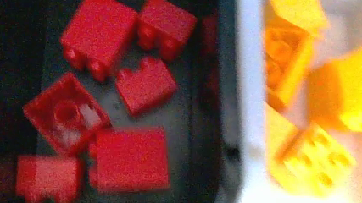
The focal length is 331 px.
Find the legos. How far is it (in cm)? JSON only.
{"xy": [128, 159], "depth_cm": 18.0}
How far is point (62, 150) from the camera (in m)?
0.175
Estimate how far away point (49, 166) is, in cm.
17.7
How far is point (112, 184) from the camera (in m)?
0.177
